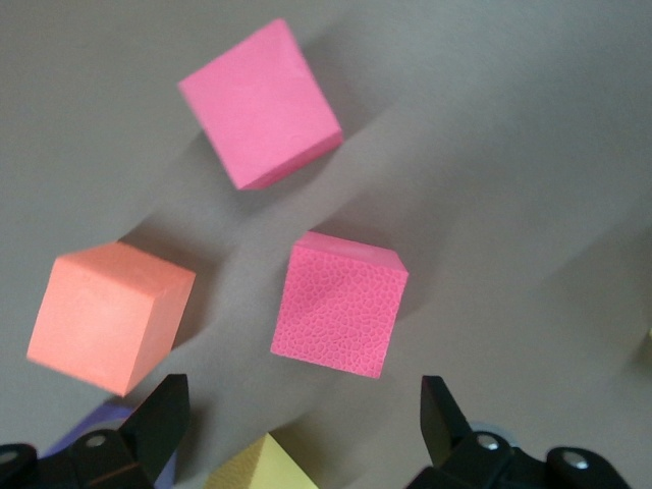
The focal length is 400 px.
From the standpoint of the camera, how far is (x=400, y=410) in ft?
0.909

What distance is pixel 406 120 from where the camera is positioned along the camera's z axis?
9.66 inches

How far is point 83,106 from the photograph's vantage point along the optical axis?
0.836 ft

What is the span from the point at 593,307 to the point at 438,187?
0.130 m

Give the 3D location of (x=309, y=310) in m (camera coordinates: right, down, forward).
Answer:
(-0.010, 0.032, 0.205)

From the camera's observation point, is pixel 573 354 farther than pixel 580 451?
Yes

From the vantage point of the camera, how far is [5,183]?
0.266 m

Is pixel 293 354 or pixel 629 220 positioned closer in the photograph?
pixel 293 354

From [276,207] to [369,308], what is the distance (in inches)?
3.84

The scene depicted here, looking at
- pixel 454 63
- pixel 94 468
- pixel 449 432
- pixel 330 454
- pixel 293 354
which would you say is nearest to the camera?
pixel 94 468

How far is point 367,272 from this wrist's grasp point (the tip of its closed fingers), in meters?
0.068

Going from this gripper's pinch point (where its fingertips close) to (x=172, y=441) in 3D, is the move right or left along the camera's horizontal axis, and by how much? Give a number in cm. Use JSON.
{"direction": "left", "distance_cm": 4.4}

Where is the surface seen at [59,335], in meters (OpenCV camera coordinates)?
(-0.150, 0.048, 0.217)

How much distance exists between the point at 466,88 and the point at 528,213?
0.288 feet

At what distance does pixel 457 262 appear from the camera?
0.258 m

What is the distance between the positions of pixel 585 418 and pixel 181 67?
1.169ft

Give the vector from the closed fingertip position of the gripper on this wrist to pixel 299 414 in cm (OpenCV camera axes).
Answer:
(-1.1, 5.6, 11.8)

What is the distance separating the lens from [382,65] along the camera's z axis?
0.790 ft

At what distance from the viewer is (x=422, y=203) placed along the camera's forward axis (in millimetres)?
253

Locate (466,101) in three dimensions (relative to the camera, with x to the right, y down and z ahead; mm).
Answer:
(84, -91, 241)

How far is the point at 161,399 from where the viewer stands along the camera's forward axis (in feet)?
0.422

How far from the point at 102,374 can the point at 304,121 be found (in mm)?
178

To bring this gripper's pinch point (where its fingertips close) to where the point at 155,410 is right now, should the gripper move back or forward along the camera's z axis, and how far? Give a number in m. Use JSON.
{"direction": "back", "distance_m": 0.041}

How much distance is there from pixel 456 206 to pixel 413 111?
66 millimetres

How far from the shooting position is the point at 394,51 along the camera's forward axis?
23.9 cm

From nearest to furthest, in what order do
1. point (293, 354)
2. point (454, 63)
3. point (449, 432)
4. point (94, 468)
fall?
point (94, 468) < point (449, 432) < point (293, 354) < point (454, 63)

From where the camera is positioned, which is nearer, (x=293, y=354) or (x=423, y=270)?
(x=293, y=354)
